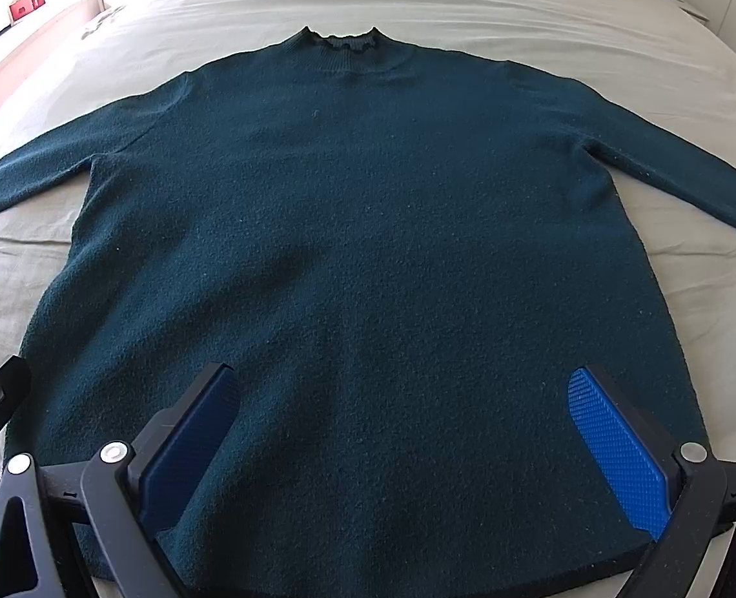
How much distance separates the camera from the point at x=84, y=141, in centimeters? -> The point at x=84, y=141 appears at a camera distance of 35.3 cm.
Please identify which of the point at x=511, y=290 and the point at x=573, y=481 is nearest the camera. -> Measured from the camera, the closer of the point at x=511, y=290 and the point at x=573, y=481 is the point at x=573, y=481.
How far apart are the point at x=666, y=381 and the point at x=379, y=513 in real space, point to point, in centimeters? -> Between the point at x=666, y=381 and the point at x=379, y=513, the distance is 20.0 cm.
